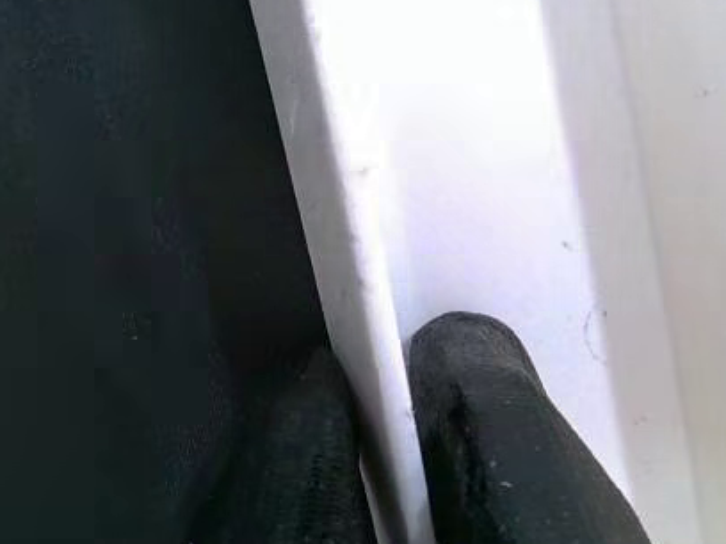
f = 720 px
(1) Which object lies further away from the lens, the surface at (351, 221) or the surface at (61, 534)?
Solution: surface at (61, 534)
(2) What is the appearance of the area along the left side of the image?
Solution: The area along the left side is very dark, nearly black, with little visible detail.
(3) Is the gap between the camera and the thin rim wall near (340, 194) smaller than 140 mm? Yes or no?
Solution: Yes.
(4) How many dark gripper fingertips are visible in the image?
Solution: Two fingertips
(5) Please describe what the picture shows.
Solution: The picture shows a close-up of two dark gripper fingers positioned on either side of the thin, raised edge of a white object, with a dark area to the left.
